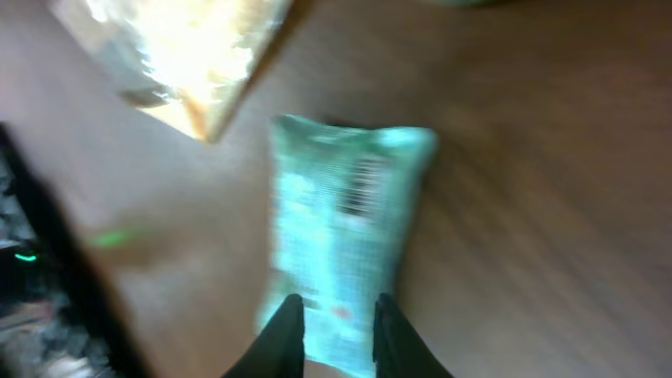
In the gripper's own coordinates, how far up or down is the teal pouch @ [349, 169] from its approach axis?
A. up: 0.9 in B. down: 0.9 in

A

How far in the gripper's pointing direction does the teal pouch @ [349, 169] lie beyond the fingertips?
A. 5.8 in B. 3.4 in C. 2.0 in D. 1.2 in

C

